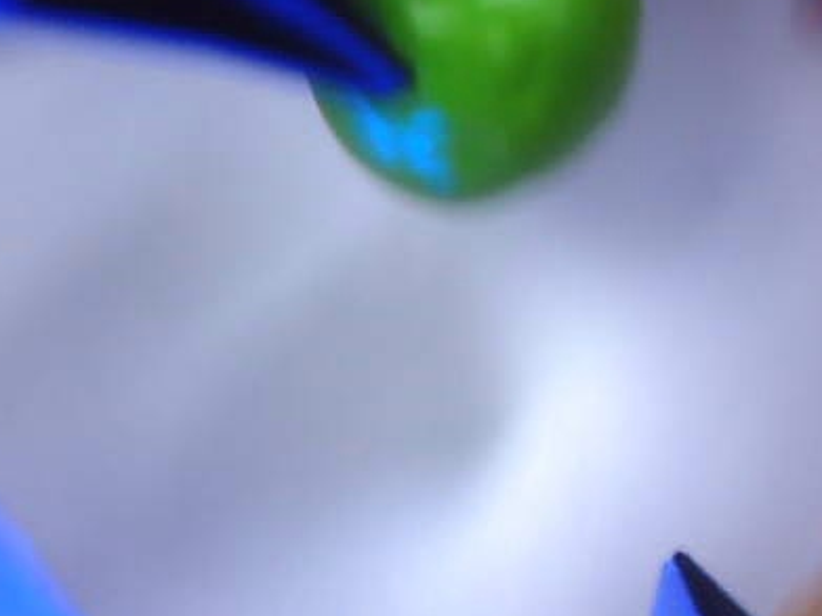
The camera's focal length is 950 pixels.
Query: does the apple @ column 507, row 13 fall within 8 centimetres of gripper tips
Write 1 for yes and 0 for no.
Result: 0
